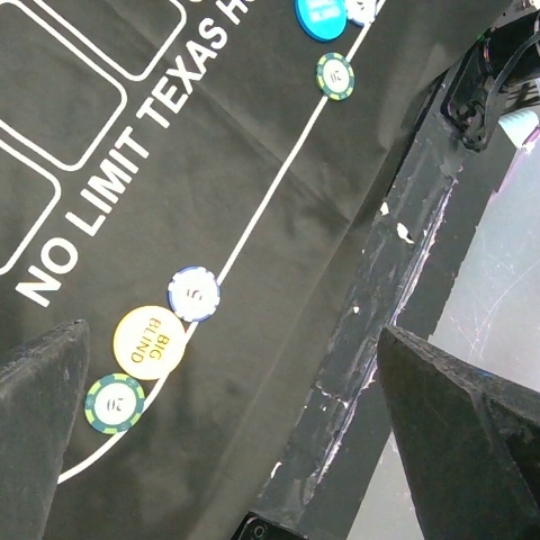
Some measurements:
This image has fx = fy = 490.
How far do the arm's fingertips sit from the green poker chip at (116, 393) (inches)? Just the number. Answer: 7.9
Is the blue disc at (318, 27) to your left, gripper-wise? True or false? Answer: false
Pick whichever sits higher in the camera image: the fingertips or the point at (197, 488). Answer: the fingertips
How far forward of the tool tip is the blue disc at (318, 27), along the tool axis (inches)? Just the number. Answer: 13.1
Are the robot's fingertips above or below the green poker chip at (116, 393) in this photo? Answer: above
